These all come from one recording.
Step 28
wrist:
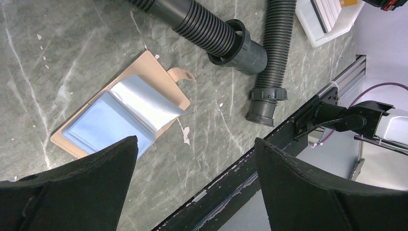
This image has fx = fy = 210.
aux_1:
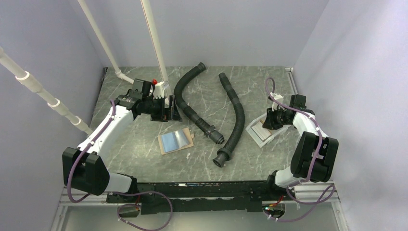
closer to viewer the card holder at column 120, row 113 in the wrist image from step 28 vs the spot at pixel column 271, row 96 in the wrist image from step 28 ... the card holder at column 120, row 113 in the wrist image from step 28
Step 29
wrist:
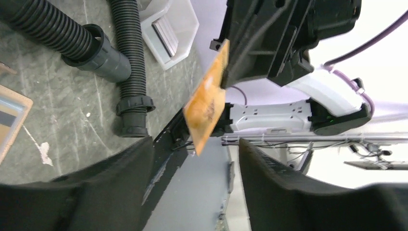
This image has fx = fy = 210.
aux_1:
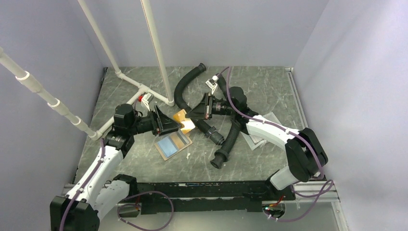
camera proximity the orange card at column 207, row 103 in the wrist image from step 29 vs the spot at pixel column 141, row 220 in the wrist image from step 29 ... the orange card at column 207, row 103 in the wrist image from step 29
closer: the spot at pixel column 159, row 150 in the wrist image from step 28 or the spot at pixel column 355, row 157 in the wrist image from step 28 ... the spot at pixel column 159, row 150 in the wrist image from step 28
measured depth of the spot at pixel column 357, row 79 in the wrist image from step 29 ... 42.8 centimetres
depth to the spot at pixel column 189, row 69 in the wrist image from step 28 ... 31.8 centimetres
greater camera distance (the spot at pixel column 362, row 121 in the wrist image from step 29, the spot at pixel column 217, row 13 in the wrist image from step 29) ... the spot at pixel column 217, row 13 in the wrist image from step 29
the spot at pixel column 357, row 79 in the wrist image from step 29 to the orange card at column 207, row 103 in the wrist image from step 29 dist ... 43.9 centimetres
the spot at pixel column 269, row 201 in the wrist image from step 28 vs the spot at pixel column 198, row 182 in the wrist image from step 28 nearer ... the spot at pixel column 269, row 201 in the wrist image from step 28
